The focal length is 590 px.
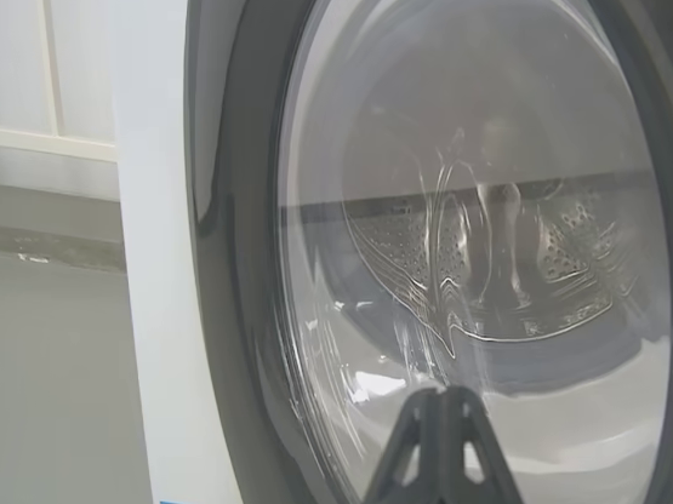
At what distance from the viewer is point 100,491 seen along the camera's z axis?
0.786 metres

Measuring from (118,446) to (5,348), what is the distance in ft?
1.189

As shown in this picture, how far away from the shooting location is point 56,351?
1.104 meters

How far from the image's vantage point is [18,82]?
57.34 inches

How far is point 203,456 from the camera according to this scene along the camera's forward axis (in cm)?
55.9

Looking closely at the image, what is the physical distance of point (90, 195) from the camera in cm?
161.3

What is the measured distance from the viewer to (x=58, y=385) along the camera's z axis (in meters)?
1.010

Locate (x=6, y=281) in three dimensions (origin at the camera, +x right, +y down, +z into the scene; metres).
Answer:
(-0.662, 0.069, 1.358)

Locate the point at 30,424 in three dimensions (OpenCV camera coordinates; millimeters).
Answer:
(-430, 249, 911)

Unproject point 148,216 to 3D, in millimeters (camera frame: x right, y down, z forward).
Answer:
(-138, -24, 491)

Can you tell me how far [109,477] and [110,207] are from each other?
890 mm

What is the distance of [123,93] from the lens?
0.465 m

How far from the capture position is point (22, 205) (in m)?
1.563

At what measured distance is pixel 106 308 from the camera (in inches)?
49.89

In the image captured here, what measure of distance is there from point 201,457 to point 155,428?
0.048 m
